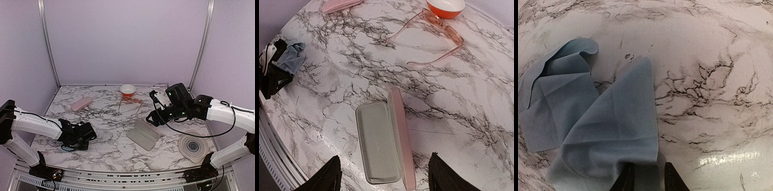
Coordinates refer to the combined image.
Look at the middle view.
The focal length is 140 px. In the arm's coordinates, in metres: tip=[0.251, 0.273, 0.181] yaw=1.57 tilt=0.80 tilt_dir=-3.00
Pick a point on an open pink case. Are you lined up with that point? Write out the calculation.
Open pink case: pixel (380, 145)
Spot straight below the gripper: (396, 150)
Offset right in the image ≈ -0.032 m
Offset up in the image ≈ 0.010 m
Image right, in the arm's axes = (cos(yaw), sin(yaw)) = (cos(1.57), sin(1.57)) = (0.001, 1.000)
Image up, in the arm's axes = (-sin(yaw), cos(yaw)) = (-1.000, 0.001)
Move = offset right × image right + offset up × image up = -0.032 × (0.001, 1.000) + 0.010 × (-1.000, 0.001) = (-0.010, -0.032) m
Target = tip + move = (0.251, 0.273) + (-0.010, -0.032) = (0.241, 0.241) m
Length of the move = √((-0.010)² + (-0.032)²) = 0.034 m
Lined up (within 0.02 m)? 0.034 ≥ 0.02, so no
